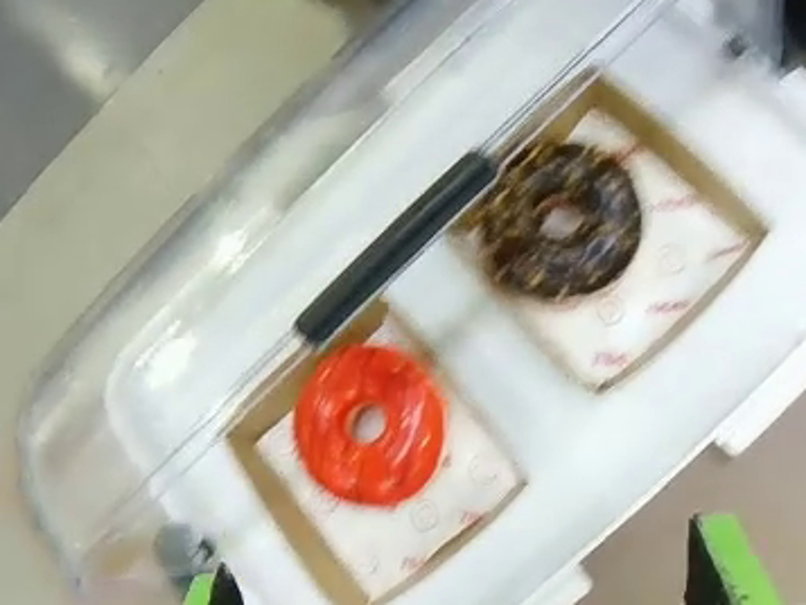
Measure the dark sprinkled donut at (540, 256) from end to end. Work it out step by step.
Physical span ≈ 9.0 cm
Opposite edges: (477, 222), (640, 222)
Apparent span = 640 − 477 = 163 px
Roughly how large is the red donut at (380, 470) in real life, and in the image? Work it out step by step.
Physical span ≈ 8.8 cm
Opposite edges: (369, 346), (369, 504)
Apparent span = 504 − 346 = 158 px
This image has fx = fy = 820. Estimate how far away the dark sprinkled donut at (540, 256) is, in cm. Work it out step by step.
Distance = focal length × physical span ÷ apparent span = 820 × 9.0 ÷ 163 = 45.3 cm
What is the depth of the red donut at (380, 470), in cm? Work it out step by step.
Distance = focal length × physical span ÷ apparent span = 820 × 8.8 ÷ 158 = 45.7 cm
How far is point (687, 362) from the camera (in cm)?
42.4
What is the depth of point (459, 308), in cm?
47.1
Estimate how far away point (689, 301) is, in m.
0.43
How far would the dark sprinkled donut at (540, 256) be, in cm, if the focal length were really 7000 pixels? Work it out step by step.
Distance = focal length × physical span ÷ apparent span = 7000 × 9.0 ÷ 163 = 386.5 cm
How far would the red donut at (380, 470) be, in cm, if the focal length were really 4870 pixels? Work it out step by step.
Distance = focal length × physical span ÷ apparent span = 4870 × 8.8 ÷ 158 = 271.2 cm
